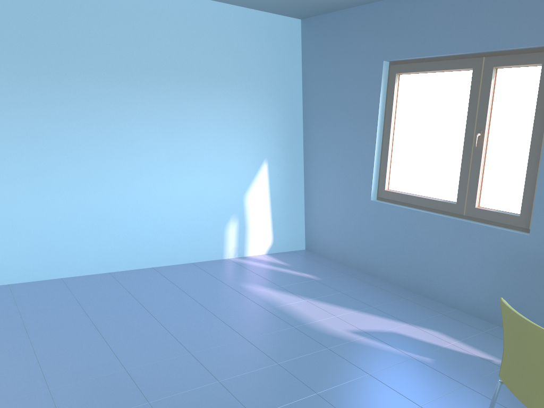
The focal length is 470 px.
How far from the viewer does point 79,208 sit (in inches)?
155

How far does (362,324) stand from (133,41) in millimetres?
3016

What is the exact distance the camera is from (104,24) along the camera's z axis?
156 inches

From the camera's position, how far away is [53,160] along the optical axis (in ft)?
12.4

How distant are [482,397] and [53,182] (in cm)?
338

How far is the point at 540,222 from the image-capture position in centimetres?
318

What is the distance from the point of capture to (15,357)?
2.66m

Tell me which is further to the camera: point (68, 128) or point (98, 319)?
point (68, 128)

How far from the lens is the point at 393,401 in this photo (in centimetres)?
243

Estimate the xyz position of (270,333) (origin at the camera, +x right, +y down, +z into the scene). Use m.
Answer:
(-0.01, 0.86, 3.14)

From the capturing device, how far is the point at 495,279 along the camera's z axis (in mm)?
3455

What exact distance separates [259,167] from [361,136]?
3.59 ft

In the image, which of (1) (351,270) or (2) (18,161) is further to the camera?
(1) (351,270)

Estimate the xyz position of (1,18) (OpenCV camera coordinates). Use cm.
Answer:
(-202, -139, 352)

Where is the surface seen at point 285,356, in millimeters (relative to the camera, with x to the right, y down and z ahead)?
(79, 918, 2842)

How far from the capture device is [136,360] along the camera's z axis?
270 cm

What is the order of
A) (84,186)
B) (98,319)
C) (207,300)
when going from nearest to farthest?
(98,319) < (207,300) < (84,186)

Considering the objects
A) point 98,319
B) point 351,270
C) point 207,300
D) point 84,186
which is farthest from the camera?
point 351,270

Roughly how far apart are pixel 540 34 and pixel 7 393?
3779mm

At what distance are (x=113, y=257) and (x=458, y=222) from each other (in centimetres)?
292

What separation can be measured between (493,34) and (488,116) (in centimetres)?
58

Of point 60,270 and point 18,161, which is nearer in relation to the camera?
point 18,161

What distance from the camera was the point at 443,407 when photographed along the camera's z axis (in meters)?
2.40
